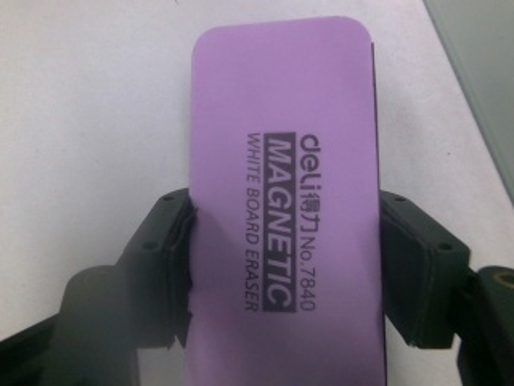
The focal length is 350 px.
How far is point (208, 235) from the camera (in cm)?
8.2
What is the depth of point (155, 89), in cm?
13.7
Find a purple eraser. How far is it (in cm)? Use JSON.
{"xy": [288, 327], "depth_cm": 7.6}
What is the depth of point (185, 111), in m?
0.134
